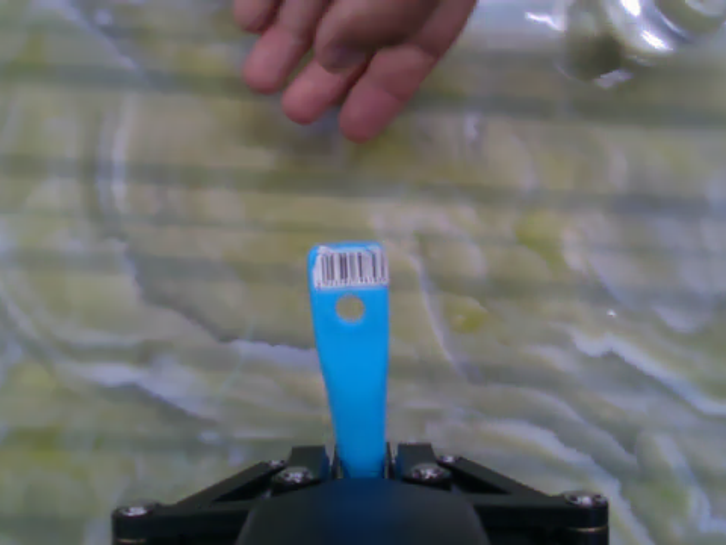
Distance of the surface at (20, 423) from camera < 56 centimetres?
Yes

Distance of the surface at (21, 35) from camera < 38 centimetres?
Yes

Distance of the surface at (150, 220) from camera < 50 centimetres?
Yes

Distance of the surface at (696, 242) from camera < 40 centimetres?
Yes

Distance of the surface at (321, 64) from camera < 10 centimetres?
No

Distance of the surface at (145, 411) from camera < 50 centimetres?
Yes

